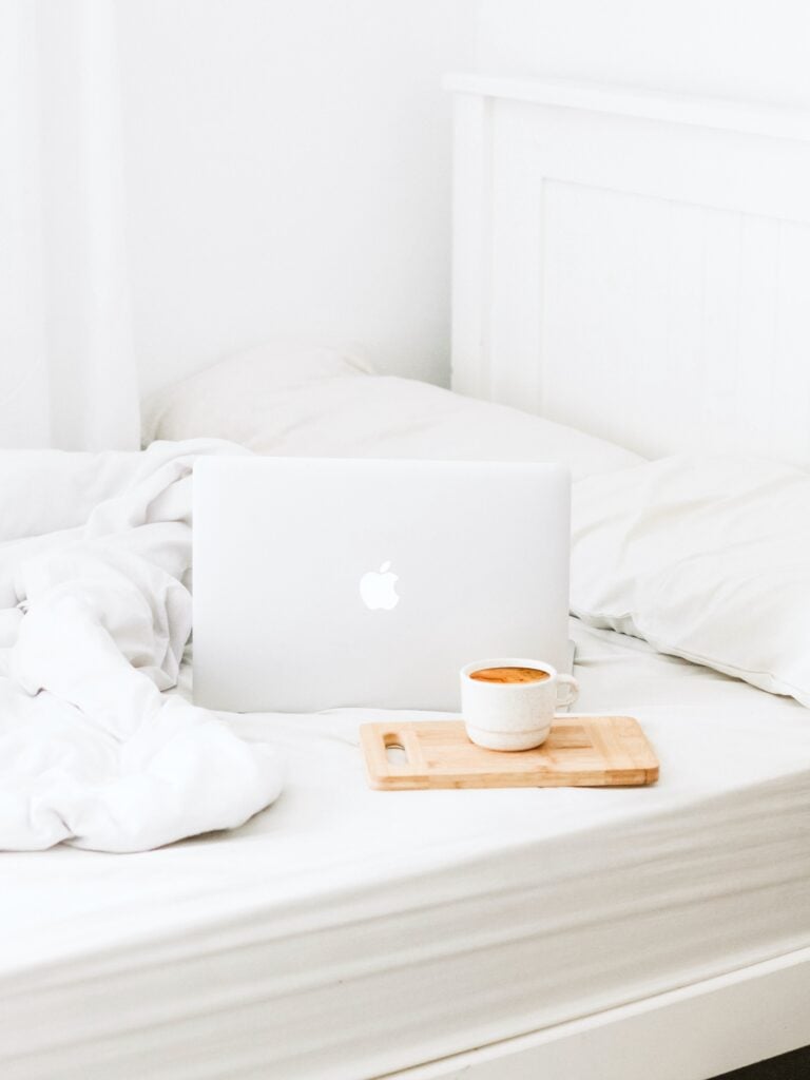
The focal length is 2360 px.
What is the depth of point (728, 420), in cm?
275.4
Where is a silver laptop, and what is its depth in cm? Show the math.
Location: (371, 577)
Edges: (196, 599), (566, 554)
Size in pixels = √((566 − 196)² + (599 − 554)²) = 373 px
Physical size ≈ 33.8 cm
Depth = focal length × physical size / size in pixels = 2360 × 33.8 / 373 = 213.9 cm
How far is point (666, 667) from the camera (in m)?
2.337
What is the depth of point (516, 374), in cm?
318.1
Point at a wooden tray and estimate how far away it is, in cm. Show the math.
Location: (502, 769)
Edges: (366, 758), (654, 756)
Size in pixels = √((654 − 366)² + (758 − 756)²) = 288 px
Physical size ≈ 24.8 cm
Depth = focal length × physical size / size in pixels = 2360 × 24.8 / 288 = 203.2 cm
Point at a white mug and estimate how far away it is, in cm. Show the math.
Location: (513, 705)
Edges: (461, 714), (578, 692)
Size in pixels = √((578 − 461)² + (714 − 692)²) = 119 px
Physical size ≈ 10.2 cm
Depth = focal length × physical size / size in pixels = 2360 × 10.2 / 119 = 202.3 cm
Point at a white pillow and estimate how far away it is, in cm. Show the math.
Location: (360, 415)
Edges: (156, 398), (640, 458)
Size in pixels = √((640 − 156)² + (458 − 398)²) = 488 px
Physical size ≈ 61.4 cm
Depth = focal length × physical size / size in pixels = 2360 × 61.4 / 488 = 296.9 cm
